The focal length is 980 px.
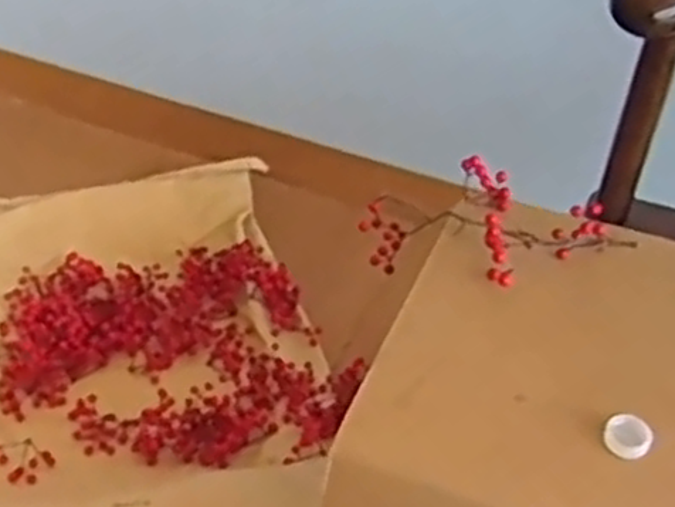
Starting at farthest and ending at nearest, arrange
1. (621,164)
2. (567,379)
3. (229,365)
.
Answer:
(229,365), (621,164), (567,379)

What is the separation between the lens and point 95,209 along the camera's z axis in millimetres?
1436

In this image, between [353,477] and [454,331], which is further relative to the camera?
[454,331]

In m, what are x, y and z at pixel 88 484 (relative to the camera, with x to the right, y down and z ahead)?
(-0.278, 0.258, 1.112)

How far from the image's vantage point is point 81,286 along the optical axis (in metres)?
1.34

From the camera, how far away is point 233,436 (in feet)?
3.82

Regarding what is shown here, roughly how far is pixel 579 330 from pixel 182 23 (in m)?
0.99

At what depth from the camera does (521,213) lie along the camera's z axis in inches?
34.70

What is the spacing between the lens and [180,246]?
4.691 feet

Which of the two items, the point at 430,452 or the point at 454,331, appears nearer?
the point at 430,452

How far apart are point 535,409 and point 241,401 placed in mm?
570

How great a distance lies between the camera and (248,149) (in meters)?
1.64

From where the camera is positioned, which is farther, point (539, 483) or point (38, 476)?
point (38, 476)

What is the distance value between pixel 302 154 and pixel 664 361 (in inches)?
36.40

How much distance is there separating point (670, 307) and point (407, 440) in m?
0.27

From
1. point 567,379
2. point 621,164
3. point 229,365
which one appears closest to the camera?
point 567,379

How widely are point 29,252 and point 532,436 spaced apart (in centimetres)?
86.5

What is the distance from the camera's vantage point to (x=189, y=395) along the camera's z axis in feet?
3.93

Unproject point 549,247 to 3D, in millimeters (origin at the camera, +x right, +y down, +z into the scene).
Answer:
(185, -5, 848)

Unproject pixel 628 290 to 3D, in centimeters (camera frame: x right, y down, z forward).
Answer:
(24.9, 3.1, 82.8)

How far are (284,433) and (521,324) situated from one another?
1.559ft

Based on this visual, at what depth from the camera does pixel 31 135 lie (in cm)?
172.2

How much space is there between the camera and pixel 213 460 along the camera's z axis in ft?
3.75
